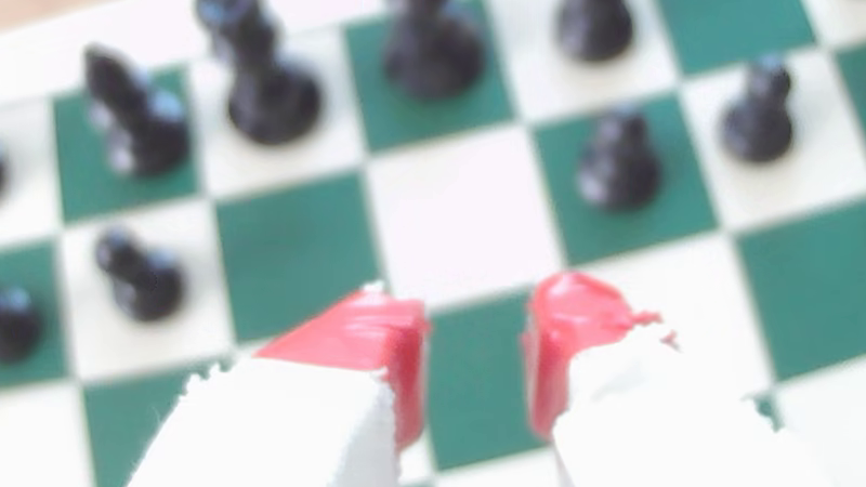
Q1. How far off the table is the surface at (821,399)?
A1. Its height is 0 mm.

